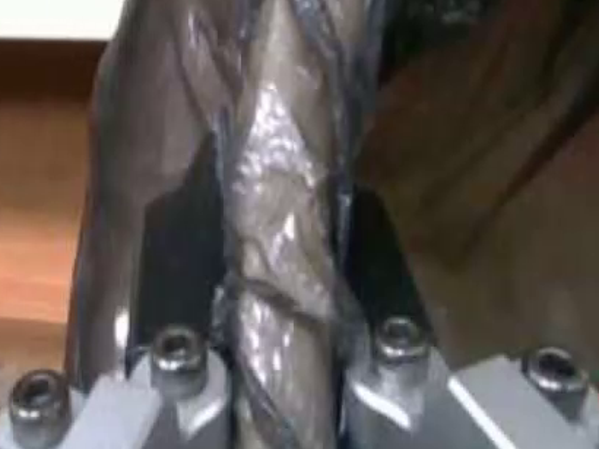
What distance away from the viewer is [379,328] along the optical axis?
10.7 cm

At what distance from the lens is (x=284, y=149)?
11.0 cm

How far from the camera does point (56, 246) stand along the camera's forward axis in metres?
0.592

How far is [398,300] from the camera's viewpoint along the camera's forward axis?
0.374 ft

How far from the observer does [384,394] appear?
0.340ft

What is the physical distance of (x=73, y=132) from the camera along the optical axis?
65.7cm

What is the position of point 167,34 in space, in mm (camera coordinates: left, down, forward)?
(29, -31, 150)

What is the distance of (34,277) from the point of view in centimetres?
57.5

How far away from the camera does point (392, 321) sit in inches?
4.30

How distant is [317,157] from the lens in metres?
0.110
